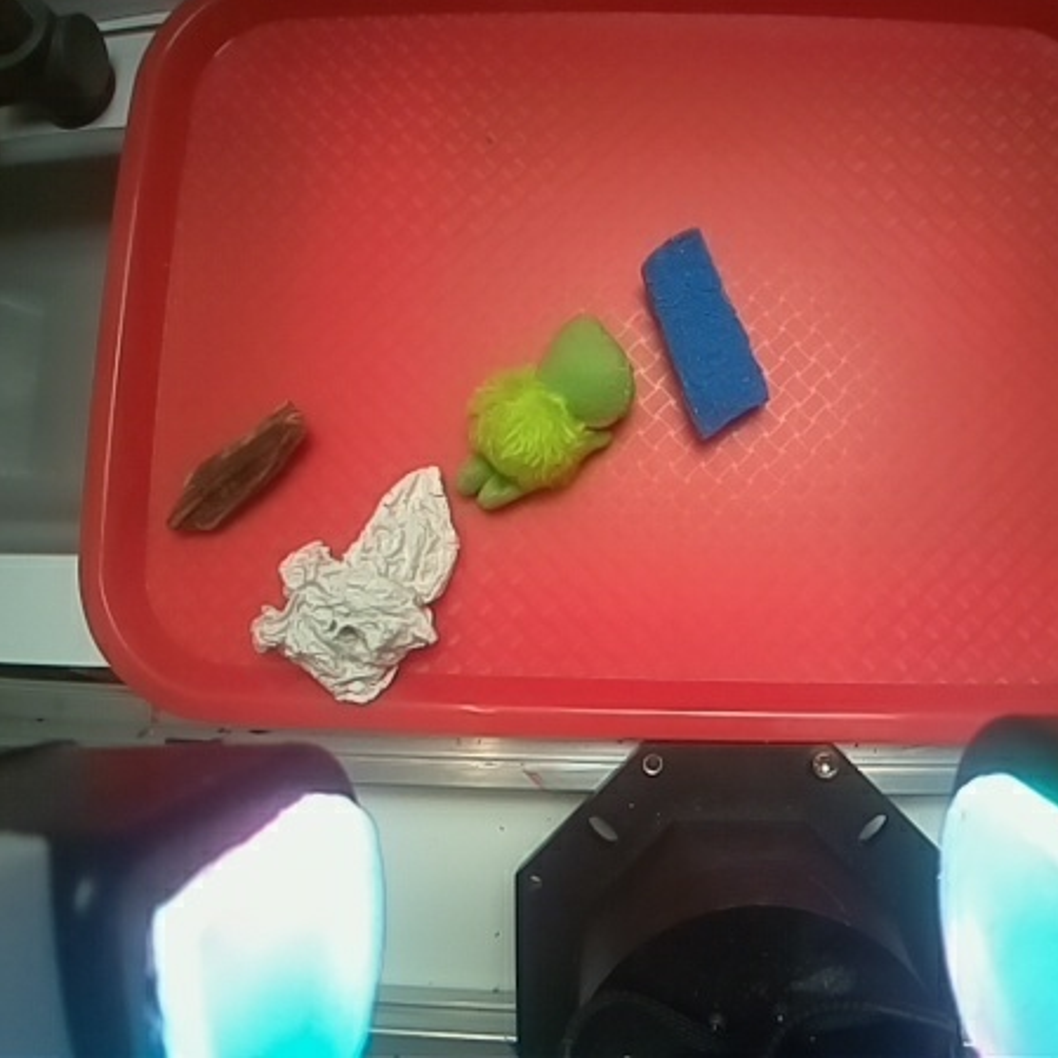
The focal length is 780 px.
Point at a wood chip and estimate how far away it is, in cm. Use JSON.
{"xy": [241, 467], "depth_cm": 31.3}
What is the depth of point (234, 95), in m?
0.340
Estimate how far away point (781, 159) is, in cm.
33.5
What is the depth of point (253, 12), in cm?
33.5
